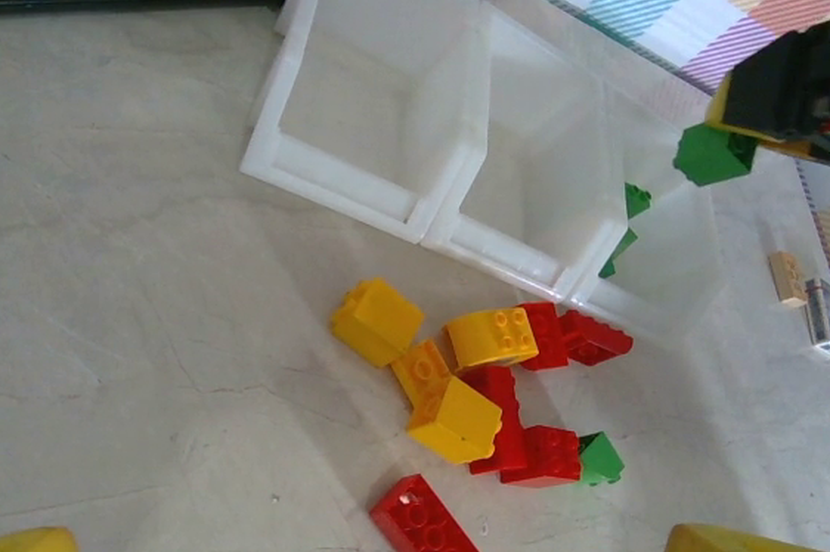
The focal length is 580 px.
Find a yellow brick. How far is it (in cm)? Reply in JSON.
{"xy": [375, 321], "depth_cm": 33.1}
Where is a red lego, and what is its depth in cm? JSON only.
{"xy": [411, 514], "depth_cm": 31.7}
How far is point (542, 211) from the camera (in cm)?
45.6
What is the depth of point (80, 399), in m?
0.273
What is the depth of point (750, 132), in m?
0.356
